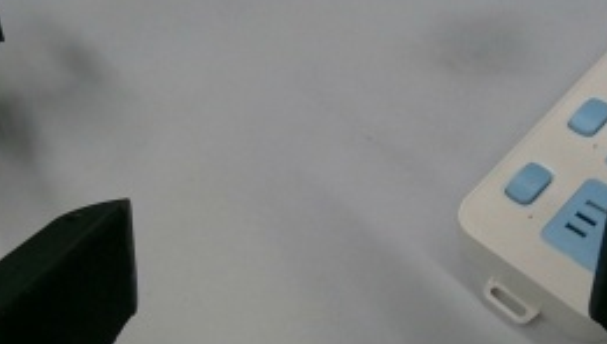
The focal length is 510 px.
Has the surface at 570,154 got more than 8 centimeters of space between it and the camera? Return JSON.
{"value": true}
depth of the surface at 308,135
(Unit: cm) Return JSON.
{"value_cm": 28.8}
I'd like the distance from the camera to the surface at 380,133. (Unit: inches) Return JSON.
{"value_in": 10.8}
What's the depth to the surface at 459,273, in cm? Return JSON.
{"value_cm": 21.9}
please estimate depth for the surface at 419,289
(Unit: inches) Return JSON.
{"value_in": 8.7}
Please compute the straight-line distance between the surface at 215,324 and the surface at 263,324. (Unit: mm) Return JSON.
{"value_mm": 25}
